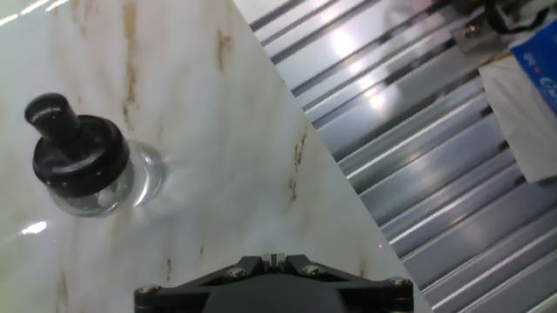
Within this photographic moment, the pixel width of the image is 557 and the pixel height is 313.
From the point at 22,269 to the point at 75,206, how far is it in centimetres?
16.6

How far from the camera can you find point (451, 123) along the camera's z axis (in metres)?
0.398

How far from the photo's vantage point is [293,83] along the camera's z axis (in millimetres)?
395

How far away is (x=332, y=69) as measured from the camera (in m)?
0.396

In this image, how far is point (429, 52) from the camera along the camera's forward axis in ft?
1.309

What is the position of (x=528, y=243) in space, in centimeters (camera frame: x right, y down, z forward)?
(25.0, 9.2, 39.8)

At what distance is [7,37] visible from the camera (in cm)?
38.7

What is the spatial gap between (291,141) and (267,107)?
1.64 inches

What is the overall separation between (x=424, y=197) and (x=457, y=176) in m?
0.040

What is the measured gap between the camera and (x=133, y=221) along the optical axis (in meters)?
0.387

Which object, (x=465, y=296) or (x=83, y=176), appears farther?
(x=465, y=296)

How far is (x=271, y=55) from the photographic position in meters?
0.395

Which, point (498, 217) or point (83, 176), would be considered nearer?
point (83, 176)

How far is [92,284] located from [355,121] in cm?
30.5

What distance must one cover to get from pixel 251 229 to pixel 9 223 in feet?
0.776

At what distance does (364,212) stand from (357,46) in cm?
16.7

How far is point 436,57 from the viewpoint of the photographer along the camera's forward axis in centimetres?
39.9

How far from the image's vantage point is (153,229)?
1.271ft

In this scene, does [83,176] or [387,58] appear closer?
[83,176]

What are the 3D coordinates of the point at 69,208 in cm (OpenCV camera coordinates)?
(-15.2, 4.0, 28.3)

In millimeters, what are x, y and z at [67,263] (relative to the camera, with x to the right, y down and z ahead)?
(-208, 107, 385)
